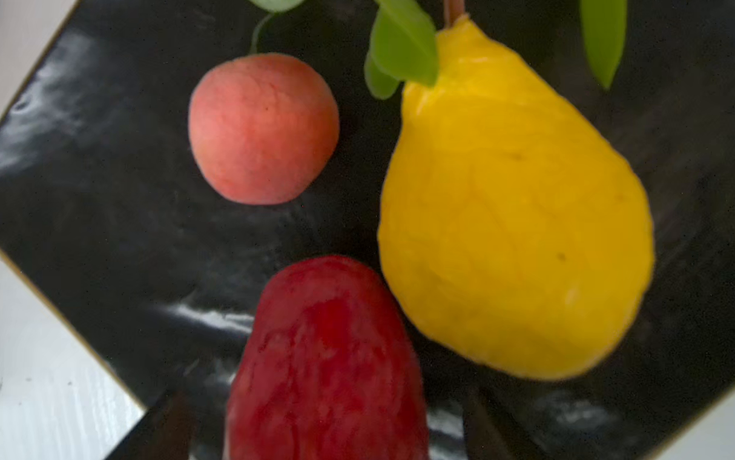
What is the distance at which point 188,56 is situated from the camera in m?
0.12

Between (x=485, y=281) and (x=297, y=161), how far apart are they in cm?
5.0

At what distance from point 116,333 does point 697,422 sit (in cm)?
17.0

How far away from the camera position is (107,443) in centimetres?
15.7

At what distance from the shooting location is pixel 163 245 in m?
0.13

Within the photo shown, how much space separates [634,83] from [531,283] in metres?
0.07

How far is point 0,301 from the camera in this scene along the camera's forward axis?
151 millimetres

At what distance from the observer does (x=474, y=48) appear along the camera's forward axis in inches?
3.10

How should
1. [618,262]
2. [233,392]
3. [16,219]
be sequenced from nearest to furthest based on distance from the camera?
1. [618,262]
2. [233,392]
3. [16,219]

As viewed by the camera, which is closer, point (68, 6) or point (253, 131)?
point (253, 131)

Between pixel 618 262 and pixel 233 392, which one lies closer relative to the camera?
pixel 618 262

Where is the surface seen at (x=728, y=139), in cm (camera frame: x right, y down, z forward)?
(9.1, -2.3, 11.3)

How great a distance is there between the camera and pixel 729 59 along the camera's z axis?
10.9 centimetres

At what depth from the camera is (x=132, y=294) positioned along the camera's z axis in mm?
128

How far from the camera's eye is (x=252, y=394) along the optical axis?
0.09 meters

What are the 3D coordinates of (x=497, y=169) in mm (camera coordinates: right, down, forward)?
(22, -10, 74)

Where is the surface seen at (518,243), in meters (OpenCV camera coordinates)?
(0.025, 0.002, 0.072)

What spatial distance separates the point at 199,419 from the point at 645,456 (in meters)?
0.13

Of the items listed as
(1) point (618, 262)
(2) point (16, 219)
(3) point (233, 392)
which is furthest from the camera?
(2) point (16, 219)

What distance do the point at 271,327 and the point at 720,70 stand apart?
0.13 metres

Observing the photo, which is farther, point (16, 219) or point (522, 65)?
point (16, 219)

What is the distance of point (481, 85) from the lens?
0.08m
